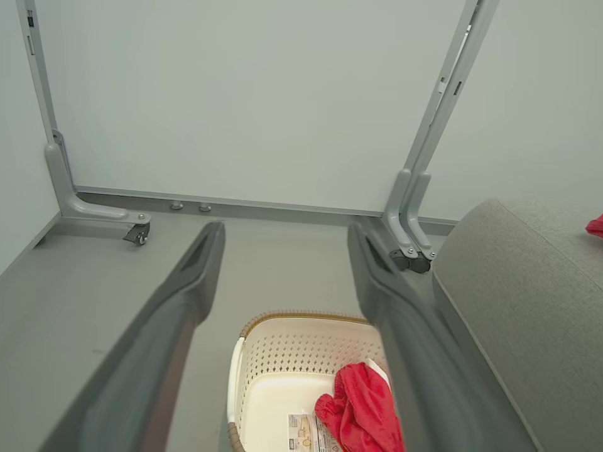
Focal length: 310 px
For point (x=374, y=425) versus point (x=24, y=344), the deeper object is point (x=24, y=344).
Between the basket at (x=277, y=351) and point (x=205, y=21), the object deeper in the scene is point (x=205, y=21).
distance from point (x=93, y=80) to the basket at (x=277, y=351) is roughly seventy-three centimetres
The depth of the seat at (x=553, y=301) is forty-seven centimetres.
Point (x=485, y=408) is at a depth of six centimetres.
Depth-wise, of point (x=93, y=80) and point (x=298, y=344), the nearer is point (x=298, y=344).
